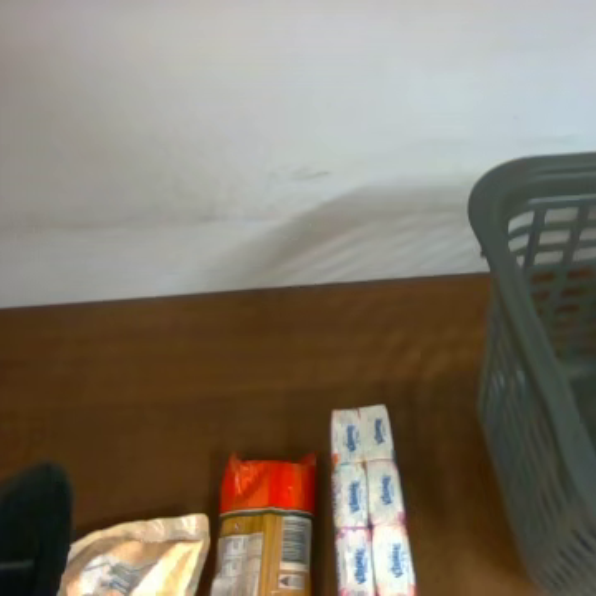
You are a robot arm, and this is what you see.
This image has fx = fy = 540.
the white carton at (384, 479) camera depth: 45.5 cm
the white carton at (384, 479) side-to-side offset from the fingertips: 1.3 cm to the right
the orange pack at (265, 487) forward distance from tips along the gripper's axis: 29.1 cm
